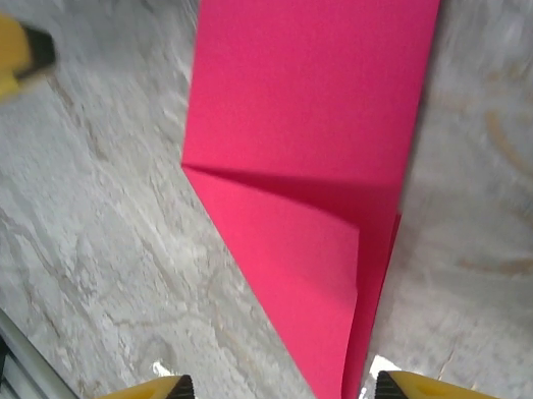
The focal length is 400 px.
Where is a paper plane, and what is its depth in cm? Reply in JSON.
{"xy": [310, 170], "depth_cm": 15.4}
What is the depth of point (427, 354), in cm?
14.2
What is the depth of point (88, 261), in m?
0.263
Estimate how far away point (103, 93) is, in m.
0.246
